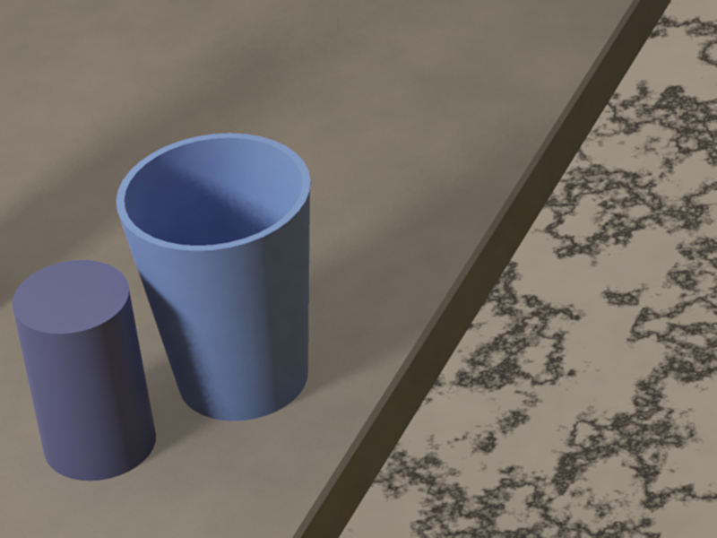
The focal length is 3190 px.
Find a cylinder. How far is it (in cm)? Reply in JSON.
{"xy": [84, 369], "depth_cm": 120.7}
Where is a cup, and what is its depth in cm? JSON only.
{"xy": [231, 289], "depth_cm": 120.9}
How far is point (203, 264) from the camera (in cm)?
119.9
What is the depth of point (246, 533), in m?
1.208
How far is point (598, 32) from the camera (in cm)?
145.0
